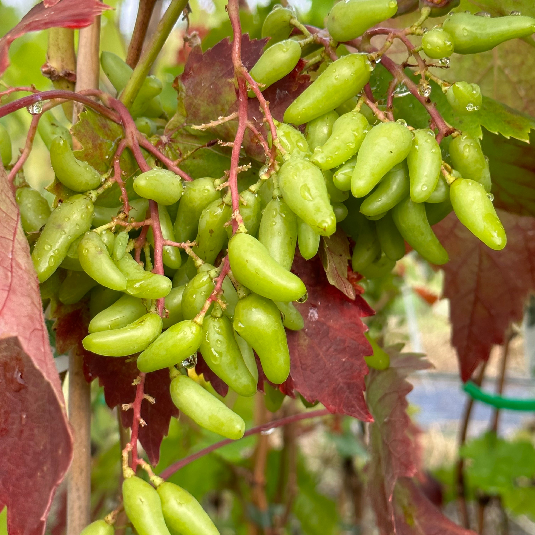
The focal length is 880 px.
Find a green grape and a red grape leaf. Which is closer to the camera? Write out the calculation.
Green grape: pixel (264, 335), depth ≈ 25.3 cm
Red grape leaf: pixel (330, 344), depth ≈ 30.2 cm
Depths: 25.3 < 30.2
Closer to the camera: green grape
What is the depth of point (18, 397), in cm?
26.4
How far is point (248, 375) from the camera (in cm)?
26.4
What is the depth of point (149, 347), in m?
0.253
